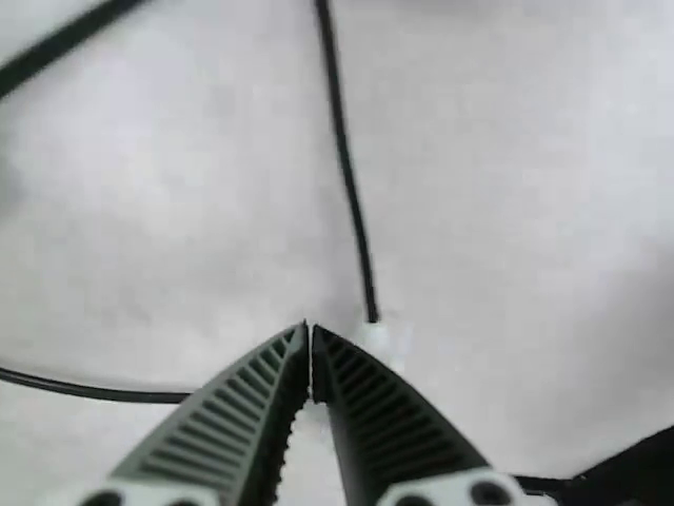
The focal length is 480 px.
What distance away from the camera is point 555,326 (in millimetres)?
175

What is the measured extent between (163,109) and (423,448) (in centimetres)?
8.8

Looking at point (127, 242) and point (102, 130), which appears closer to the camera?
point (102, 130)

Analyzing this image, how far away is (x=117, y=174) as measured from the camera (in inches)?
4.58

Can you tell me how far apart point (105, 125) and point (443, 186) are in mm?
84

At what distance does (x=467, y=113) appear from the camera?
113 mm

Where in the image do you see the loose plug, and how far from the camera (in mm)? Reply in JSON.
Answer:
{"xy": [382, 337], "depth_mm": 171}

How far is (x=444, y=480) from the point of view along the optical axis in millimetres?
79

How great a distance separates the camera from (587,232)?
144 millimetres

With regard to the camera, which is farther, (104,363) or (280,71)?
(104,363)

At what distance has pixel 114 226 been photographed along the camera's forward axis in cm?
12.7

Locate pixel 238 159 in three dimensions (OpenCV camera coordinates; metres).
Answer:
(-0.021, -0.021, 0.116)

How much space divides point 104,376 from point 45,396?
0.092 ft

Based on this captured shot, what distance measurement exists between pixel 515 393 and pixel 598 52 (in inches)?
5.79

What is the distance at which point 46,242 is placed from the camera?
0.129 meters

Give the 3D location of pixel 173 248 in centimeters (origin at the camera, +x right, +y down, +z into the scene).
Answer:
(-4.3, 0.0, 13.4)

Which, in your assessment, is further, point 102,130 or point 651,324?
point 651,324

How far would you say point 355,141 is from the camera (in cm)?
11.6
